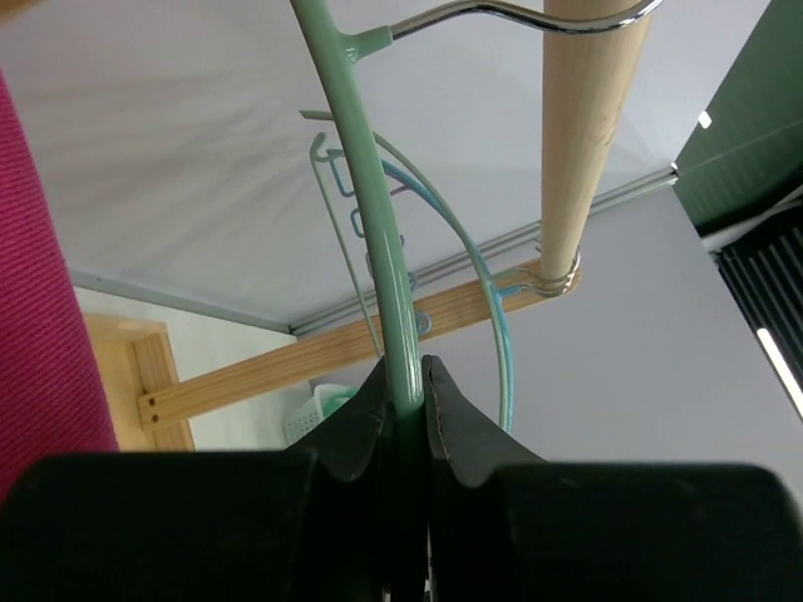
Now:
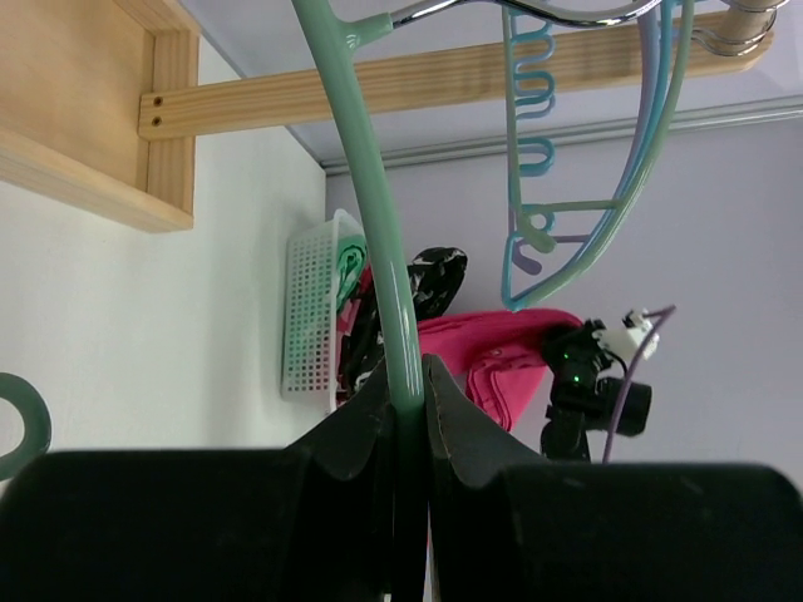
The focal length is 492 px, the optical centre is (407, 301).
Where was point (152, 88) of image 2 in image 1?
[143, 389]
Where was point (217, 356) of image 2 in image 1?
hidden
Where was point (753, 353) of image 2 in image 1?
[693, 394]
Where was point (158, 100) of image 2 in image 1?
[152, 401]
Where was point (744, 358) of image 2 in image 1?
[687, 400]
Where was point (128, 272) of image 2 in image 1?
hidden
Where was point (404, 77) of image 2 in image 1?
[332, 349]
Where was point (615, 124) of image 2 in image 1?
[521, 231]
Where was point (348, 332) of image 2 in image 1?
hidden
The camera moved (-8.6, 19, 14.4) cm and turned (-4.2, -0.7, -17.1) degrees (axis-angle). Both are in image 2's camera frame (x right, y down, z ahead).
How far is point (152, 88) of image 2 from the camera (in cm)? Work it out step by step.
Same point in image 1: (143, 389)
Lens distortion: small
Without the rotation = (143, 389) rotated by (4.2, 0.7, 17.1) degrees = (143, 273)
Disparity in y = 273 - 88 = 185 px
Pixels from centre = 273 - 301 = -28 px
Depth = (focal length * move down - pixels from centre * move ahead) / disparity = (492 * 19 - (-28) * 14.4) / 185 = (9348 - (-403.2)) / 185 = 9751.2 / 185 = 52.7 cm
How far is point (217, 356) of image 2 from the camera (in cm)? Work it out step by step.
Same point in image 1: hidden, so can't triangulate
Estimated depth ≈ 62.3 cm
